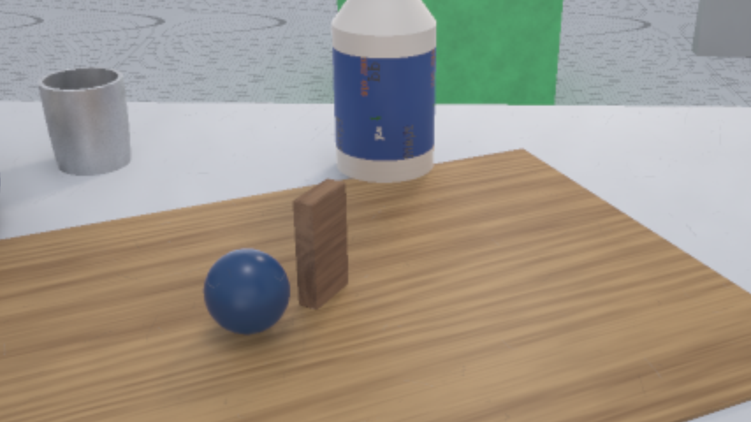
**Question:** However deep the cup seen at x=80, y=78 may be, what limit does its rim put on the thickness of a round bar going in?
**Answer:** Roughly 4.7 cm.

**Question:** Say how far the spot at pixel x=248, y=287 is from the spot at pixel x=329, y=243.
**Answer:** Roughly 5.4 cm.

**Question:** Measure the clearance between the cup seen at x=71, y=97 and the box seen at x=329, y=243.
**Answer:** Roughly 21.3 cm.

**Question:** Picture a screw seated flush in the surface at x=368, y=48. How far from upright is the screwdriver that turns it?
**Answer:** Roughly 90°.

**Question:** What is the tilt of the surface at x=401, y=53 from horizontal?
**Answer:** Roughly 90°.

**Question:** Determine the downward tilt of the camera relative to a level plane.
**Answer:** Roughly 25°.

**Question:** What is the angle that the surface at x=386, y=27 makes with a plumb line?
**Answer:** Roughly 35°.

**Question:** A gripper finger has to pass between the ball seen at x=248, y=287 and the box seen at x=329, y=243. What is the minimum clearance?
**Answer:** Roughly 0.9 cm.

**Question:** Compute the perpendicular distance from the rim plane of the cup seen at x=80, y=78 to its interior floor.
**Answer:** Roughly 5.5 cm.

